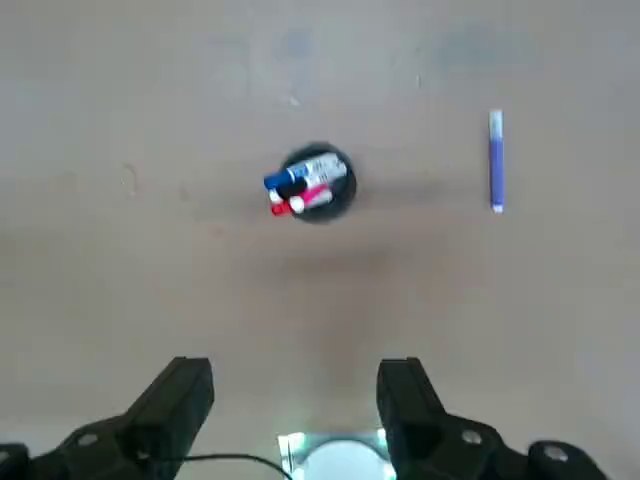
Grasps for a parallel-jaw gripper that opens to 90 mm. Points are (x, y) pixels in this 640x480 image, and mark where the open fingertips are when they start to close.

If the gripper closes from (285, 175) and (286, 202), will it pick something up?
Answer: No

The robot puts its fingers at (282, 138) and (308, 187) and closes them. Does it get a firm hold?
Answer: No

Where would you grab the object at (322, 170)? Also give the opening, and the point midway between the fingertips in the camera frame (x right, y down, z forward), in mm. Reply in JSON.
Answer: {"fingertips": [[282, 162], [289, 213]], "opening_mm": 59, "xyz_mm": [-42, -62, 438]}

